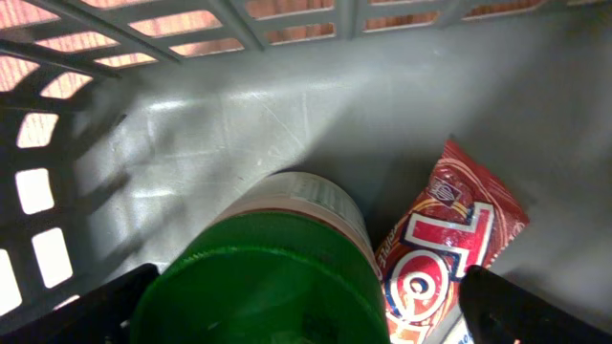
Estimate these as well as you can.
1. Turned a quarter turn clockwise, would the red snack packet at (445, 239) sit above the green-lidded jar at (268, 287) in the picture?
No
2. Suppose a depth sensor read the green-lidded jar at (268, 287) as exactly as far away as the red snack packet at (445, 239), and the reading for the red snack packet at (445, 239) was accurate. Was the reading for the green-lidded jar at (268, 287) too high or too low?
Too high
3. Which direction should a lid resting on the red snack packet at (445, 239) be shifted in the image to cover the green-lidded jar at (268, 287) instead, right or left?
Left
